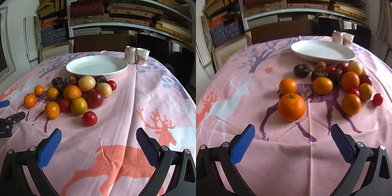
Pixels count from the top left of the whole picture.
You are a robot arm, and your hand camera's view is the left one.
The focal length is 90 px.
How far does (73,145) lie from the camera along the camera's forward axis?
0.466 ft

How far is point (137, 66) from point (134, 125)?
1.136ft

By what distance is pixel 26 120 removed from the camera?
0.624 ft

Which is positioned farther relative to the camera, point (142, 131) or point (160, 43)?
point (160, 43)

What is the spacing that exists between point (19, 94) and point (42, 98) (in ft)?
0.503

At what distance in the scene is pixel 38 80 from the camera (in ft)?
1.178

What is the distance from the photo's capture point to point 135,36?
934mm

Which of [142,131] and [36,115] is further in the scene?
[36,115]

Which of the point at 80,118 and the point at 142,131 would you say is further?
the point at 80,118

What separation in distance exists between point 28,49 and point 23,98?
1367 mm

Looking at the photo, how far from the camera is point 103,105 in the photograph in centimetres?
22.1

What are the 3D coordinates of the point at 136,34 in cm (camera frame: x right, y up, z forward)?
(52.8, 91.1, 100.3)

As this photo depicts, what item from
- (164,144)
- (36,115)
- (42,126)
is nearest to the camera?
(164,144)

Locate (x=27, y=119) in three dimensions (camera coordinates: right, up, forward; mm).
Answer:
(-192, -56, 193)

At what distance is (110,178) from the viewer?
0.316ft

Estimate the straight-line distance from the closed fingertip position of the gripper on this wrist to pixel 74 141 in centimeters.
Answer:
6.1

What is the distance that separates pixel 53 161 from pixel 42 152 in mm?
87

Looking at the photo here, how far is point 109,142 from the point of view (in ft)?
0.477

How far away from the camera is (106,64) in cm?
42.6

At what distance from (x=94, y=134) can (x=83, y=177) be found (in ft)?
0.266

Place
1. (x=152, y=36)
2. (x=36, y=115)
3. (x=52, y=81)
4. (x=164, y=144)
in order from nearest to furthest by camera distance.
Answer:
(x=164, y=144) < (x=36, y=115) < (x=52, y=81) < (x=152, y=36)

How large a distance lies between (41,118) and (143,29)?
1.437 metres

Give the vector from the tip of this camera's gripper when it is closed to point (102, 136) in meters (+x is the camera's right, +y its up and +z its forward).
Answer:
(0.005, -0.025, 0.028)

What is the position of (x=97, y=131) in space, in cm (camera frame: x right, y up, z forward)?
(-0.1, -6.2, 16.4)

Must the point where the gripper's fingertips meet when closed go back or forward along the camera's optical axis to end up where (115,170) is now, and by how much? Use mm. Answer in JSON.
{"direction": "back", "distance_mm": 21}

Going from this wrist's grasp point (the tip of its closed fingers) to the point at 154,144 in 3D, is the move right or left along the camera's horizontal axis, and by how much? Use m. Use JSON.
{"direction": "right", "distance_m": 0.050}

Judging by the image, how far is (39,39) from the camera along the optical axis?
115.8cm
